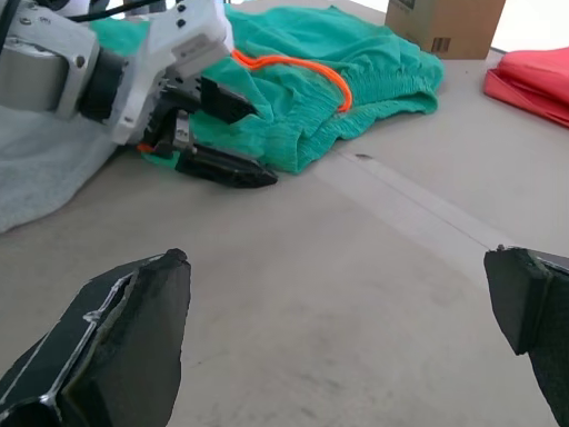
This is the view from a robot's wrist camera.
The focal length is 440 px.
Q: Is the surface at x=213, y=108 or the surface at x=161, y=212 the nearer one?
A: the surface at x=161, y=212
Q: which is deeper the surface at x=392, y=381 or the surface at x=147, y=184
A: the surface at x=147, y=184
Q: please estimate depth for the surface at x=458, y=206
[centimeters]
A: 29.7 cm
Q: Does the surface at x=27, y=311 sit beyond the 10 cm mark from the camera? (yes/no)
A: yes
Q: From the camera, how far is the surface at x=226, y=313, in centimeters?
A: 22.1 cm
